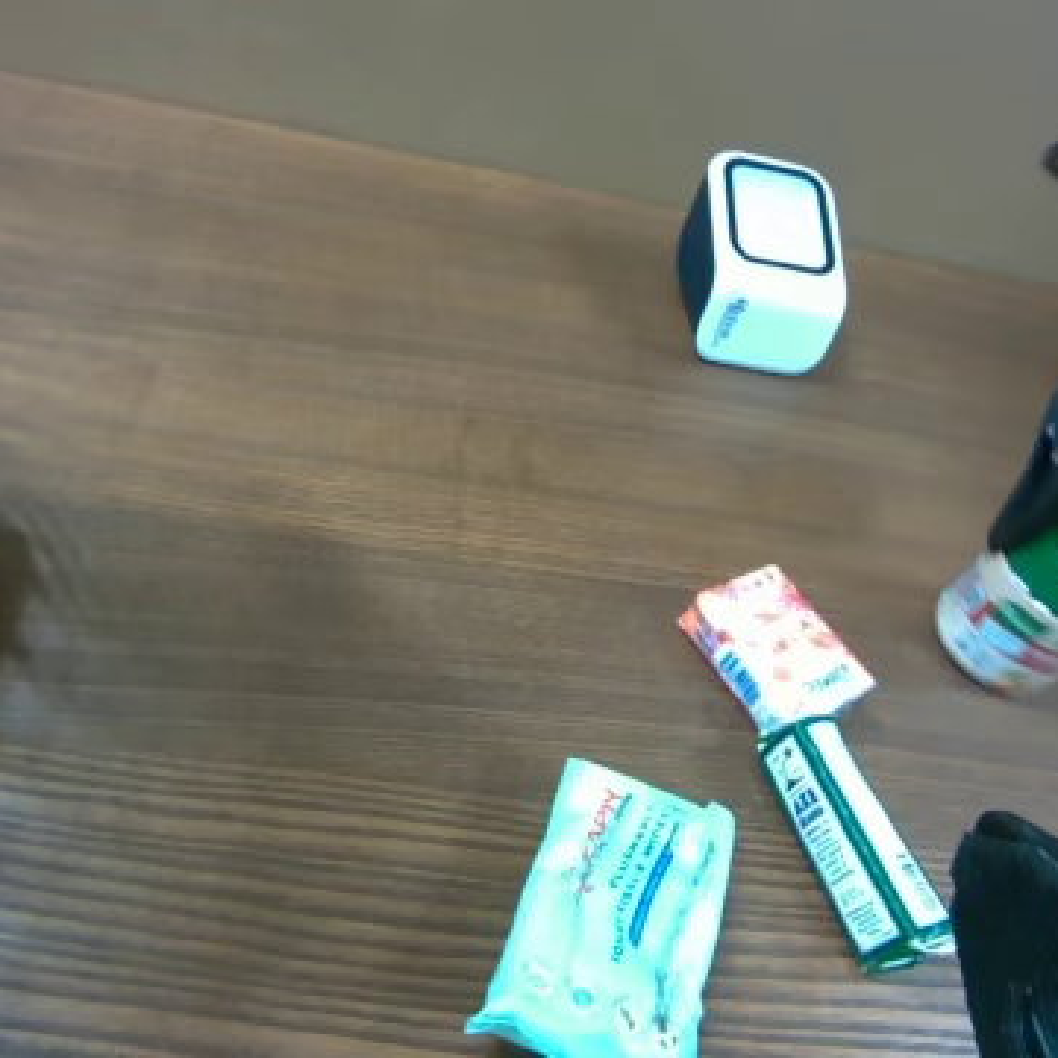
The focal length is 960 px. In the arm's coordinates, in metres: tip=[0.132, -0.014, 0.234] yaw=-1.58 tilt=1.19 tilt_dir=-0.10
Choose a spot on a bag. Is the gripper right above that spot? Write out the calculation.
Bag: pixel (595, 994)
Going straight down, the gripper lands: below the picture
Gap right in the picture ≈ 0.093 m
Gap up in the picture ≈ 0.054 m
Picture right, in the arm's axes = (cos(yaw), sin(yaw)) = (cos(-1.58), sin(-1.58)) = (-0.009, -1.000)
Picture up, in the arm's axes = (-sin(yaw), cos(yaw)) = (1.000, -0.009)
Move = gap right × picture right + gap up × picture up = 0.093 × (-0.009, -1.000) + 0.054 × (1.000, -0.009) = (0.053, -0.093) m
Goal = tip + move = (0.132, -0.014) + (0.053, -0.093) = (0.185, -0.107) m
Length of the move = √(0.053² + (-0.093)²) = 0.107 m
Lined up (within 0.02 m)? 0.107 ≥ 0.02, so no
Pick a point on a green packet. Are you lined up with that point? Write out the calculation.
Green packet: pixel (894, 921)
Going straight down, the gripper lands: below the picture
Gap right in the picture ≈ 0.214 m
Gap up in the picture ≈ 0.088 m
Picture right, in the arm's axes = (cos(yaw), sin(yaw)) = (cos(-1.58), sin(-1.58)) = (-0.009, -1.000)
Picture up, in the arm's axes = (-sin(yaw), cos(yaw)) = (1.000, -0.009)
Move = gap right × picture right + gap up × picture up = 0.214 × (-0.009, -1.000) + 0.088 × (1.000, -0.009) = (0.086, -0.215) m
Goal = tip + move = (0.132, -0.014) + (0.086, -0.215) = (0.218, -0.229) m
Length of the move = √(0.086² + (-0.215)²) = 0.232 m
Lined up (within 0.02 m)? 0.232 ≥ 0.02, so no
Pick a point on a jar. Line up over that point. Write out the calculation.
Jar: pixel (1044, 601)
Going straight down, the gripper lands: below the picture
Gap right in the picture ≈ 0.308 m
Gap up in the picture ≈ 0.224 m
Picture right, in the arm's axes = (cos(yaw), sin(yaw)) = (cos(-1.58), sin(-1.58)) = (-0.009, -1.000)
Picture up, in the arm's axes = (-sin(yaw), cos(yaw)) = (1.000, -0.009)
Move = gap right × picture right + gap up × picture up = 0.308 × (-0.009, -1.000) + 0.224 × (1.000, -0.009) = (0.221, -0.310) m
Goal = tip + move = (0.132, -0.014) + (0.221, -0.310) = (0.353, -0.324) m
Length of the move = √(0.221² + (-0.310)²) = 0.381 m
Lined up to begin with (within 0.02 m)? 0.381 ≥ 0.02, so no
